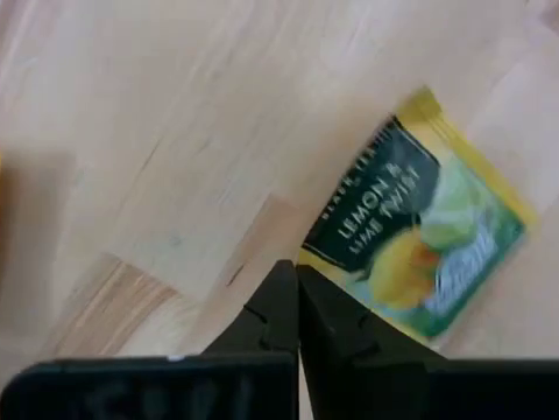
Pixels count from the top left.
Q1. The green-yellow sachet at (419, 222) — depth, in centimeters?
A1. Approx. 12.1 cm.

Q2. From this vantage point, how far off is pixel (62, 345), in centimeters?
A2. Approx. 13.9 cm.

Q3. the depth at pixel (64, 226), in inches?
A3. Approx. 5.1 in.

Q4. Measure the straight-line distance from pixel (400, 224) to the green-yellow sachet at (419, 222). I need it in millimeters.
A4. Approx. 6 mm.

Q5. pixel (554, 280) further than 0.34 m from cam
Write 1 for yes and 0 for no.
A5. 0

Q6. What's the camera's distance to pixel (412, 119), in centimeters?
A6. Approx. 11.8 cm.

